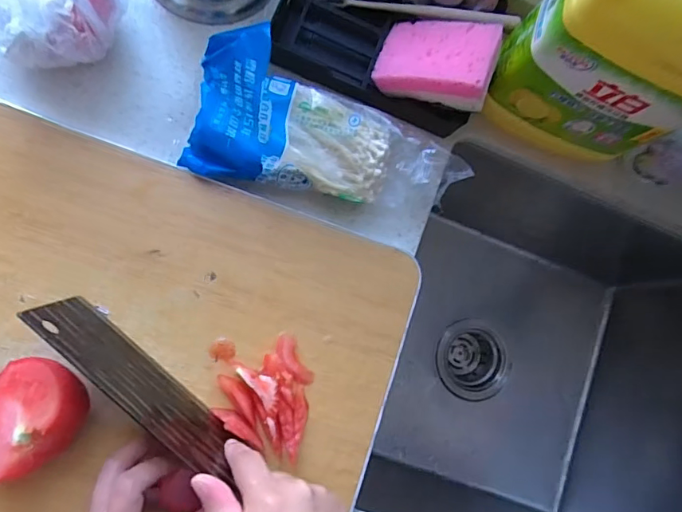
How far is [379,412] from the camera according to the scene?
1.364ft

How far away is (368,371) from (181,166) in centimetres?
22.9

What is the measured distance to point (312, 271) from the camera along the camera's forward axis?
0.41 metres

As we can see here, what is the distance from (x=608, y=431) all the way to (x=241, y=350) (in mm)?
519

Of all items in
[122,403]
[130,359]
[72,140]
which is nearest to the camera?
[122,403]

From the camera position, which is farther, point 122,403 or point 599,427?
point 599,427

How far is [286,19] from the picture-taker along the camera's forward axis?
1.436ft

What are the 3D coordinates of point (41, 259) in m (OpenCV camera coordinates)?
(-0.230, 0.003, 0.384)

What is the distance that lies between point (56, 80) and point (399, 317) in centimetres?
34.5

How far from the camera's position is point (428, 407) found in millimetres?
656

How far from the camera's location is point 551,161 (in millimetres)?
489

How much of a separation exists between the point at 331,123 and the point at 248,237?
0.12m

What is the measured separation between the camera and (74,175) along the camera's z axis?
394mm

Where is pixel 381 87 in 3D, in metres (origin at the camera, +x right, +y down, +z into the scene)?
(0.034, -0.142, 0.421)

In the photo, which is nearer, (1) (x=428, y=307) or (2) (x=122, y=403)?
(2) (x=122, y=403)

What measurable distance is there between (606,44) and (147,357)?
15.27 inches

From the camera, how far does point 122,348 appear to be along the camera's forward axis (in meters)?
0.36

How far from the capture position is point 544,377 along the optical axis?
2.473 feet

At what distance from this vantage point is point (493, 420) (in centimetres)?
67.8

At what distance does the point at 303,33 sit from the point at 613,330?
22.34 inches

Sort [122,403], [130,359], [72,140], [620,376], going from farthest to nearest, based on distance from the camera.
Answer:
[620,376]
[72,140]
[130,359]
[122,403]

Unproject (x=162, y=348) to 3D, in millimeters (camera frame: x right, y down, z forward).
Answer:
(-140, 72, 390)

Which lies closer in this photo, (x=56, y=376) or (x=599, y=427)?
(x=56, y=376)
